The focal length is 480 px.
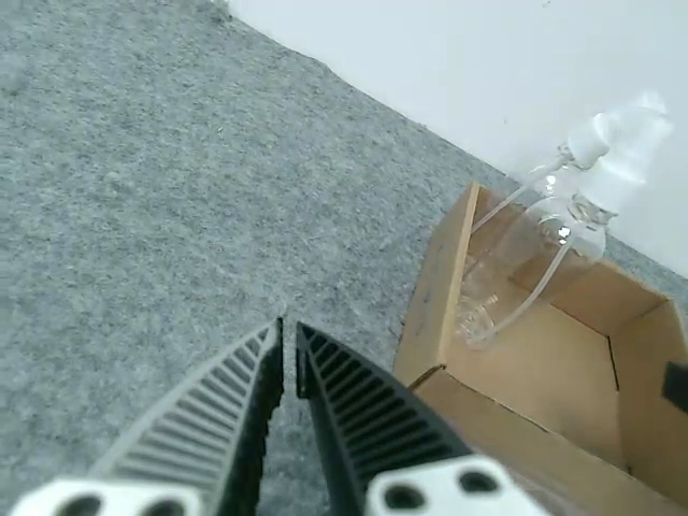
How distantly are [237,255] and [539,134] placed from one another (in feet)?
1.04

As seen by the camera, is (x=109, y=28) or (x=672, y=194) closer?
(x=109, y=28)

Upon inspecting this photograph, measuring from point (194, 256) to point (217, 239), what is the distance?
0.02 metres

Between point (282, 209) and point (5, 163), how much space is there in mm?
134

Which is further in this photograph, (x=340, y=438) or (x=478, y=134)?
(x=478, y=134)

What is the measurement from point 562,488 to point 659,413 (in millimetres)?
94

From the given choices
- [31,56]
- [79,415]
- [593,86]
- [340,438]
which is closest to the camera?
[340,438]

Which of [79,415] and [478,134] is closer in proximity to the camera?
[79,415]

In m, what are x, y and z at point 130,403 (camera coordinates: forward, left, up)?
(0.188, 0.082, -0.054)

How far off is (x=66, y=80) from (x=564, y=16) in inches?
13.91

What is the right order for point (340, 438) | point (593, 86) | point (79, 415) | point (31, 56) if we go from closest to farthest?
point (340, 438) < point (79, 415) < point (31, 56) < point (593, 86)

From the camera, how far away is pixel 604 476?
211mm

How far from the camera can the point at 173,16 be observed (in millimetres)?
356

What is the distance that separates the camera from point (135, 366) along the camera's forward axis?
0.645ft

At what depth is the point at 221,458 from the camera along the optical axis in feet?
0.28

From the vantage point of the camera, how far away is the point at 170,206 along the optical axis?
0.25m

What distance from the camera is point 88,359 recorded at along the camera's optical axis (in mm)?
192

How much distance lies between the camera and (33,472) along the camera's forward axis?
16.3 cm

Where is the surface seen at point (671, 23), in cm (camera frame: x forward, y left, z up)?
(35.6, -24.1, 17.7)

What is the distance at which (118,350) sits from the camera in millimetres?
198

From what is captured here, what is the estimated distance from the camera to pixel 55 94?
0.26 metres

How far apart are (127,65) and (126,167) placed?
0.09 m

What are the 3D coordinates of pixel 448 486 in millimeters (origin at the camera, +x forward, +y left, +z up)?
(75, -16, -35)
